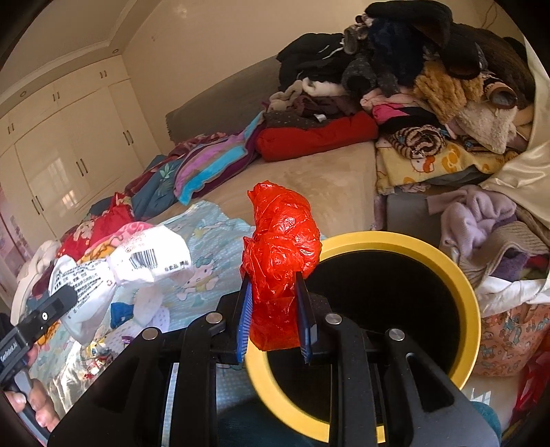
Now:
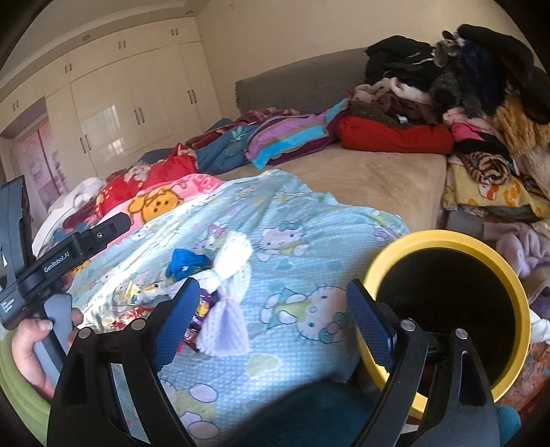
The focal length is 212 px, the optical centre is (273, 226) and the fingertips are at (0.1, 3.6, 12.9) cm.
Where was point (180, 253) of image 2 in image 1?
[116, 307]
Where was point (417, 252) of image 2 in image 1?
[330, 259]
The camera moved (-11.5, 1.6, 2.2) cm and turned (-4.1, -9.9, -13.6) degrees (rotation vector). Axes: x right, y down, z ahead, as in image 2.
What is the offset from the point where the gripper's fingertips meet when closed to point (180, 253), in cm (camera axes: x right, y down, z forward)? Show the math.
In image 1: (116, 307)
Lens distortion: too large to triangulate
Depth ≈ 34.4 cm
Right of the camera ≈ -16.2 cm
Down from the camera ≈ 4.9 cm
Offset = (right, down, depth) − fingertips = (-16.2, 4.9, 34.4) − (0.1, 3.6, 12.9) = (-16.3, 1.3, 21.5) cm
Would the fingertips close on that exact spot? no
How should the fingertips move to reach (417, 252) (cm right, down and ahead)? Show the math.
In image 1: (330, 259)
Lens distortion: too large to triangulate
Depth ≈ 26.2 cm
Right of the camera ≈ 21.7 cm
Down from the camera ≈ 3.9 cm
Offset = (right, down, depth) − fingertips = (21.7, 3.9, 26.2) − (0.1, 3.6, 12.9) = (21.6, 0.3, 13.3) cm
Would the fingertips close on that exact spot? no
